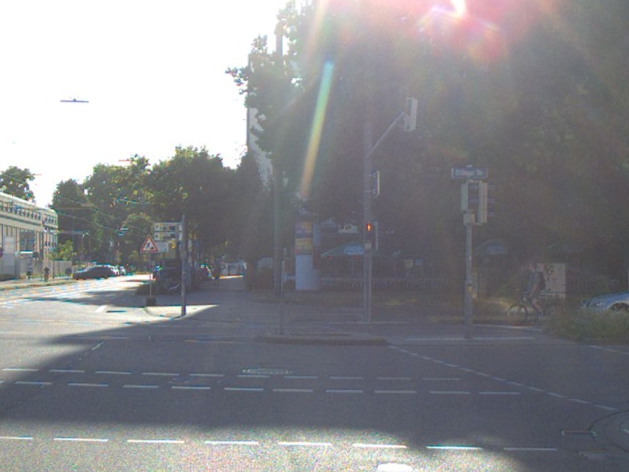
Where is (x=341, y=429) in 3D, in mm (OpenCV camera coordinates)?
(274, 1863, 12296)

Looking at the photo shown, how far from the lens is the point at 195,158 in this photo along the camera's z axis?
75778 millimetres

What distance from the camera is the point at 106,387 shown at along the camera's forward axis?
1603cm

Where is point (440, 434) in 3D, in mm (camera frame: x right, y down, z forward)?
(1254, 1886, 12138)

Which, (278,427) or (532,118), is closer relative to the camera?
(278,427)

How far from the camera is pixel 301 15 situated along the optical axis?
51503mm

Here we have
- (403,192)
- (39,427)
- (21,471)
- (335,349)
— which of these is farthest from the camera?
(403,192)

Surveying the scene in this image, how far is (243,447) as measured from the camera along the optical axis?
10.9 meters

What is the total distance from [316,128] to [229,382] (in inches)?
1187

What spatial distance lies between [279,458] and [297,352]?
39.1 ft

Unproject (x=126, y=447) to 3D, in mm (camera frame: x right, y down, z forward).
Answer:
(-1671, 1793, 10754)

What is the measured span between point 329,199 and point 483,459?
35429 millimetres

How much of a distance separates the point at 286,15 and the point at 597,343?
30397 mm

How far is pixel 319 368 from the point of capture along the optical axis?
64.0 feet

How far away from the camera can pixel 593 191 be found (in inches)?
1724

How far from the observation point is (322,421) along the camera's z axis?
508 inches

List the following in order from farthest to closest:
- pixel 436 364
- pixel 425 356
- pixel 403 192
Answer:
1. pixel 403 192
2. pixel 425 356
3. pixel 436 364

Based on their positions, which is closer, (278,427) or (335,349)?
(278,427)

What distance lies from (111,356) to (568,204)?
26651 mm

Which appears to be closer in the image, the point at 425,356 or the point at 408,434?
the point at 408,434

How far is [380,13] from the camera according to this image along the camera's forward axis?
46698 mm

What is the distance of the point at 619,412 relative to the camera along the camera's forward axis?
14.3 meters

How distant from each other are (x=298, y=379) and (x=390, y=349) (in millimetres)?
5607
